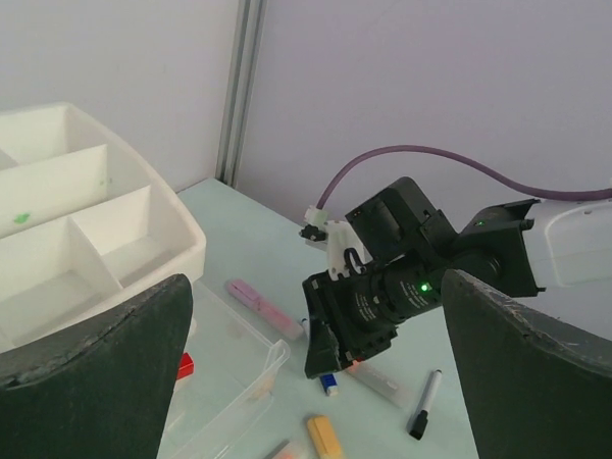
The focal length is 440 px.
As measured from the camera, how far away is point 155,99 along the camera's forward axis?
60.3 centimetres

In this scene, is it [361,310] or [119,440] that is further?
[361,310]

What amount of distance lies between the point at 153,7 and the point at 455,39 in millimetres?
377

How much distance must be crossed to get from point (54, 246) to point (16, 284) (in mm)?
30

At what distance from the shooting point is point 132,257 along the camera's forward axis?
1.027 feet

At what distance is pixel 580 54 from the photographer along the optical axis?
499 mm

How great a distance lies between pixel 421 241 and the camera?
348 millimetres

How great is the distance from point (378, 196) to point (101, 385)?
308 millimetres

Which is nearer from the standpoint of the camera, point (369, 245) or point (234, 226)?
point (369, 245)

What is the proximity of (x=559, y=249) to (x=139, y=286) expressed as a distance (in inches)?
11.00

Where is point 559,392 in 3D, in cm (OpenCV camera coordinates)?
(4.4, 2.8, 7.5)

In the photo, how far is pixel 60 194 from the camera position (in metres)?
0.32

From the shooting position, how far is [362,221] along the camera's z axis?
382 mm

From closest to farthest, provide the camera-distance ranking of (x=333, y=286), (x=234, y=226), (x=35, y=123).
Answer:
(x=35, y=123), (x=333, y=286), (x=234, y=226)

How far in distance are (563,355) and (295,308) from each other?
0.53m

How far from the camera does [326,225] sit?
0.47 meters

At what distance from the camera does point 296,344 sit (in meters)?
0.55

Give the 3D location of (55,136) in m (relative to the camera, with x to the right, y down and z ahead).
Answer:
(-0.194, -0.072, 0.343)

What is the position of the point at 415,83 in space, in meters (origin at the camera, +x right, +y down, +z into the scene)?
(0.153, -0.204, 0.606)

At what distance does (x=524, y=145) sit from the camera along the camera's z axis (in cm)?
57.0

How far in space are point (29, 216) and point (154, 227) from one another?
8.2 centimetres

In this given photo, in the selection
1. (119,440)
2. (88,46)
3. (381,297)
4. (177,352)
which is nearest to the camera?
(119,440)

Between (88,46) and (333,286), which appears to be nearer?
(333,286)
